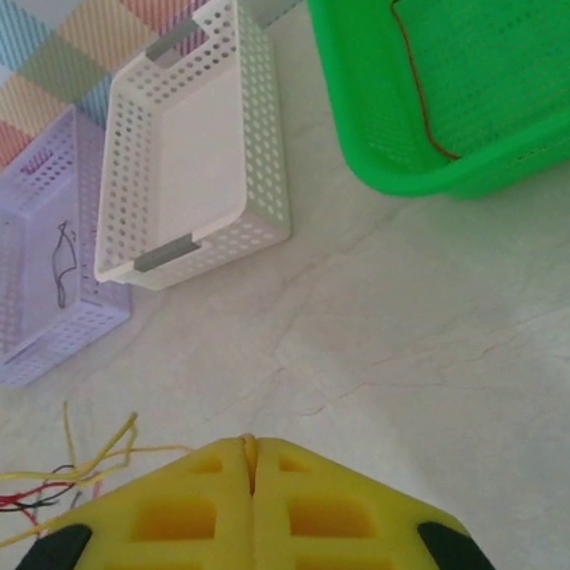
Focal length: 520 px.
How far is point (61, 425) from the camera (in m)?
0.65
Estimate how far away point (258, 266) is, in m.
0.52
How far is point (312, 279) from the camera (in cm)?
47.5
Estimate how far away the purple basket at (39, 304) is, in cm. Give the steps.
Real size ≈ 36.3 cm
Edges: (44, 372), (64, 113)
Apparent size = √((64 − 44)² + (372 − 113)²) = 260 px
Distance = focal length × real size ÷ apparent size = 520 × 36.3 ÷ 260 = 72.6 cm
